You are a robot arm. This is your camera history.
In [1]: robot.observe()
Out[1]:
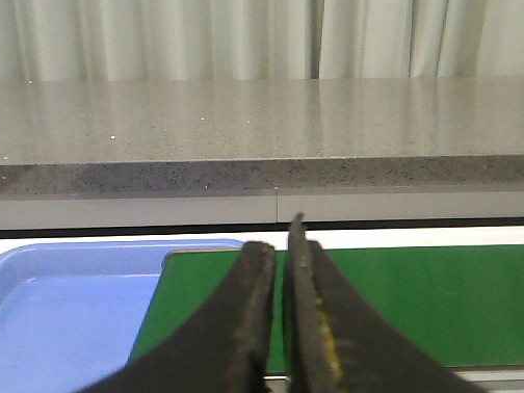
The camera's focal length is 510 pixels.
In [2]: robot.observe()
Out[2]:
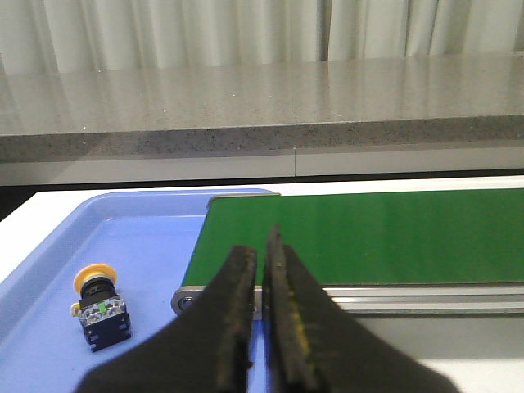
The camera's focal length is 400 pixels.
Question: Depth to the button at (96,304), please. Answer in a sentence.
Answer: From the viewpoint of this photo, the button at (96,304) is 34.7 cm away.

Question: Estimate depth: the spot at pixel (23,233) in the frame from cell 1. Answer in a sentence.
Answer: From where the picture was taken, the spot at pixel (23,233) in the frame from cell 1 is about 65.4 cm away.

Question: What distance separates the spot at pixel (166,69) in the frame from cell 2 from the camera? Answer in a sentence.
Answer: The distance between the lens and the spot at pixel (166,69) in the frame from cell 2 is 114.5 cm.

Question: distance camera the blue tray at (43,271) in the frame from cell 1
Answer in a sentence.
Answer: The blue tray at (43,271) in the frame from cell 1 sits 54.9 cm from the camera.

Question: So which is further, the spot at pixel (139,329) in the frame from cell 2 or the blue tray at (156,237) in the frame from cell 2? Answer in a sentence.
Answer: Of the two, the spot at pixel (139,329) in the frame from cell 2 and the blue tray at (156,237) in the frame from cell 2, the farther is the blue tray at (156,237) in the frame from cell 2.

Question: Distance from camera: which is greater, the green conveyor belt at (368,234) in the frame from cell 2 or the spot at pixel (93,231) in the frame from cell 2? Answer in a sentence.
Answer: Looking at the green conveyor belt at (368,234) in the frame from cell 2 and the spot at pixel (93,231) in the frame from cell 2, the one further back is the spot at pixel (93,231) in the frame from cell 2.

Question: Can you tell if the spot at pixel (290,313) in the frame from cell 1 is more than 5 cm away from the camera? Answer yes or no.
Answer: yes

